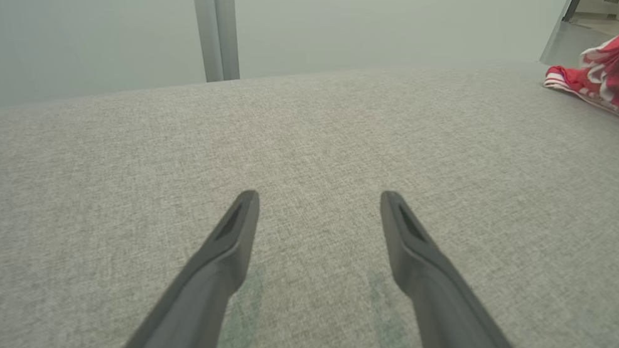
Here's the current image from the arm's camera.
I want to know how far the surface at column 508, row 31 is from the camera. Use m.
0.871 m
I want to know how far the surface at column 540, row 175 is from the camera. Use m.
0.188 m
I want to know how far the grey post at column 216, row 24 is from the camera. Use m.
0.558 m
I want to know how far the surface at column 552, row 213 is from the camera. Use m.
0.161 m
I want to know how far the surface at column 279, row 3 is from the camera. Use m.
0.588 m
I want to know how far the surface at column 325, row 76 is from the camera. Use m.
0.334 m
